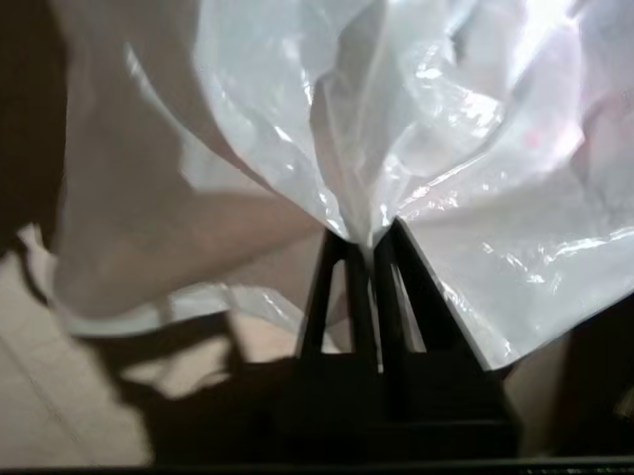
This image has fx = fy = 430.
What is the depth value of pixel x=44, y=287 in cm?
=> It's about 36.2 cm away.
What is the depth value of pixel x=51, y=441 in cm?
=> It's about 42.3 cm away.
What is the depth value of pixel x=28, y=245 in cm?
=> It's about 34.3 cm away.
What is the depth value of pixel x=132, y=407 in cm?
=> It's about 44.9 cm away.
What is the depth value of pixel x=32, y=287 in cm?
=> It's about 35.8 cm away.
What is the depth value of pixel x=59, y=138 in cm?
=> It's about 32.3 cm away.
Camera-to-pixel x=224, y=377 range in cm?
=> 48.7 cm from the camera.
